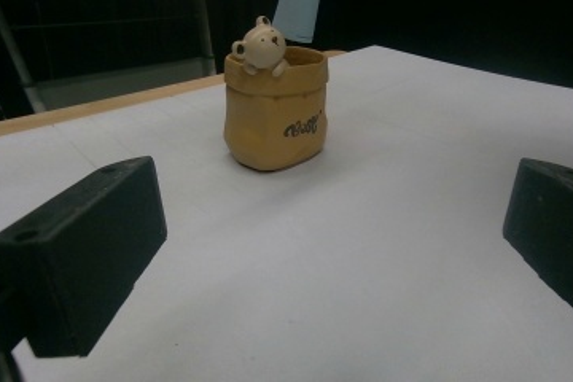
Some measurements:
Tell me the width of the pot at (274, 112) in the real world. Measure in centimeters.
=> 7.3 centimeters.
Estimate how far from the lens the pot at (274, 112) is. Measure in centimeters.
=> 24.1 centimeters.
